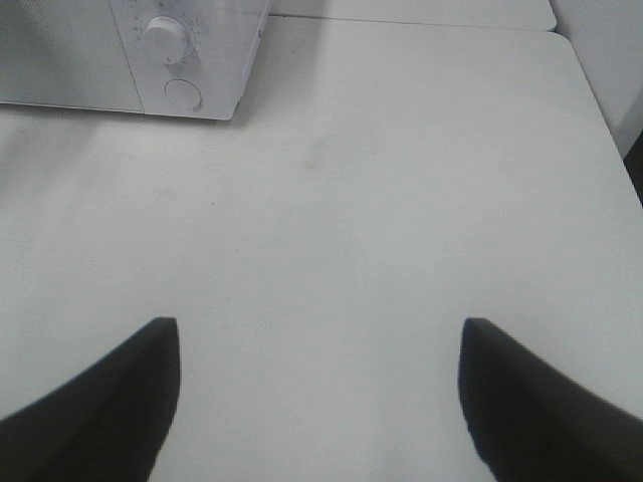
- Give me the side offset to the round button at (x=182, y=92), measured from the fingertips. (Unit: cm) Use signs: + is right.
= -12.9
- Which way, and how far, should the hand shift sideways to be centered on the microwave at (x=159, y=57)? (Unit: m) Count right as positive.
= -0.136
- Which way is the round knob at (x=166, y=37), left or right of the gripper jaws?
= left
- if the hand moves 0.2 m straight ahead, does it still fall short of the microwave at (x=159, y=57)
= yes
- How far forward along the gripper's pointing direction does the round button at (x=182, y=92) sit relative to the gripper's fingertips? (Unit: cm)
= 41.2
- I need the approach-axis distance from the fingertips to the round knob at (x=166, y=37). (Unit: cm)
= 36.3
